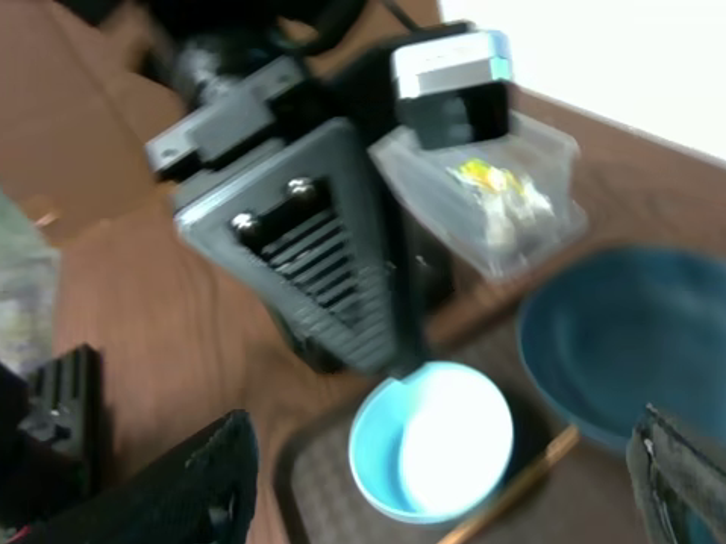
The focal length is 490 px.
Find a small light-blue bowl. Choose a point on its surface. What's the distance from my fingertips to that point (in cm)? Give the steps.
Where the fingertips would meet: pixel (433, 450), depth ~ 9.5 cm
Small light-blue bowl: pixel (431, 440), depth ~ 39.7 cm
Forward = object depth - fingertip depth = 39.7 - 9.5 = 30.2 cm
Right of the fingertips ~ -0.3 cm
Down from the fingertips ~ 10.3 cm
Straight-line distance = sqrt(forward**2 + right**2 + down**2) = sqrt(30.2**2 + (-0.3)**2 + 10.3**2) = 31.9 cm
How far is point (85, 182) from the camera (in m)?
0.81
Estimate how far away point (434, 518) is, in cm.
31.5
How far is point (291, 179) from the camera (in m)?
0.15
